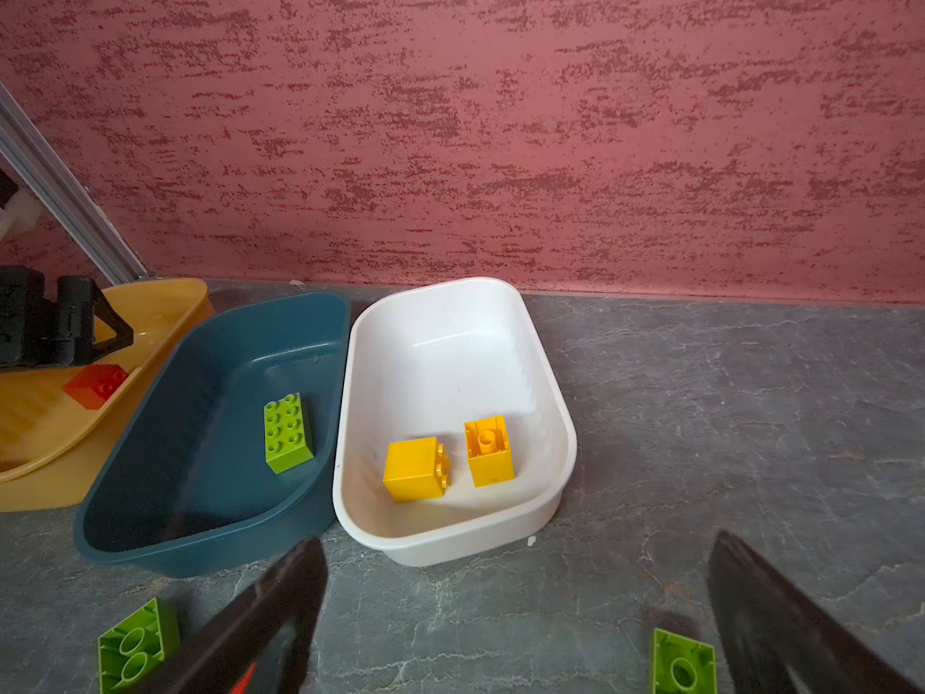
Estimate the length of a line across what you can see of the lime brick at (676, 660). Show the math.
Real size ≈ 3.4 cm
Endpoints: (650, 660), (715, 660)
Apparent size = 715 − 650 = 65 px
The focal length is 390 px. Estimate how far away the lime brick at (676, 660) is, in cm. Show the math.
Distance = focal length × real size / apparent size = 390 × 3.4 / 65 = 20.4 cm
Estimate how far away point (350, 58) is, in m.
0.384
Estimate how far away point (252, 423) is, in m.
0.377
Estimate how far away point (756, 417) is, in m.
0.339
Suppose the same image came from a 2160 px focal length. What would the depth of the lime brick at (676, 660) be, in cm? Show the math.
Distance = focal length × real size / apparent size = 2160 × 3.4 / 65 = 113.0 cm
